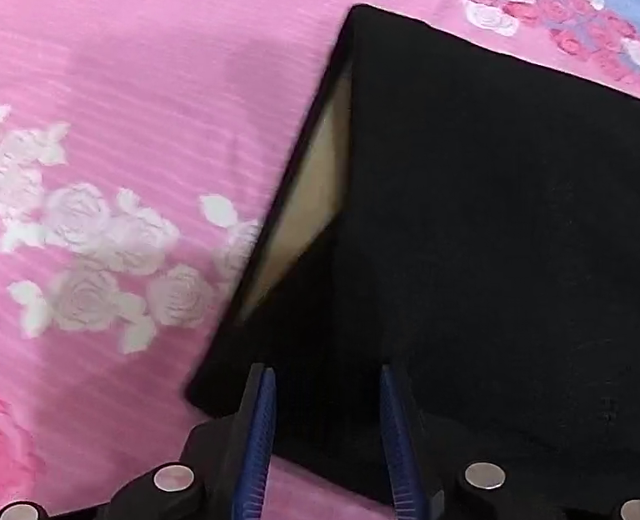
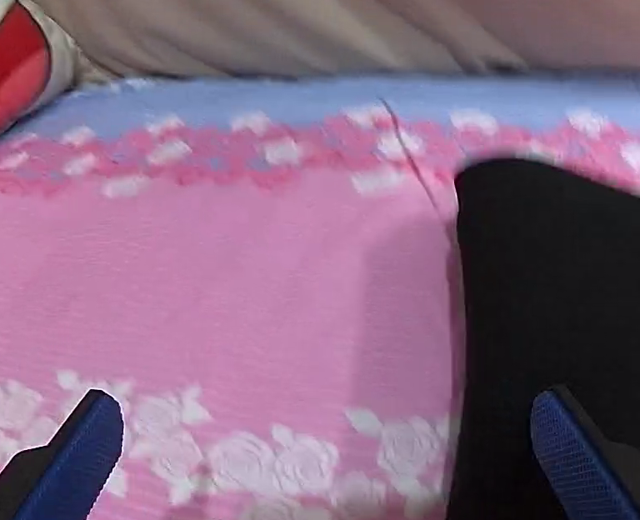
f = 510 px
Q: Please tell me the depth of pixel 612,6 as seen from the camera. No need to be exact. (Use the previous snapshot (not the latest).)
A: I'd say 12 inches.
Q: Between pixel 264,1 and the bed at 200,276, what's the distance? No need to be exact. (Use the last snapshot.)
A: I'd say 12 inches.
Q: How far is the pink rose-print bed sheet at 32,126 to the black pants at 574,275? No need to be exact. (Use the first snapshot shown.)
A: It's about 8 inches.
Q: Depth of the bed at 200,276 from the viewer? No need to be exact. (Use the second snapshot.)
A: Close to 11 inches.
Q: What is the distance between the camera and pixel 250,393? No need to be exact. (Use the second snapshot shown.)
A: Roughly 8 inches from the viewpoint.
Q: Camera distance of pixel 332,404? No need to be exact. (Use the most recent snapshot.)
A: It's about 8 inches away.
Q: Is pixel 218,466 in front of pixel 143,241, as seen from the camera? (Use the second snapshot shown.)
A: Yes
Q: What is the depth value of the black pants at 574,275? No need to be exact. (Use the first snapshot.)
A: I'd say 6 inches.
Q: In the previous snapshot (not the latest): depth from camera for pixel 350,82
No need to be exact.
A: It's roughly 8 inches from the lens.
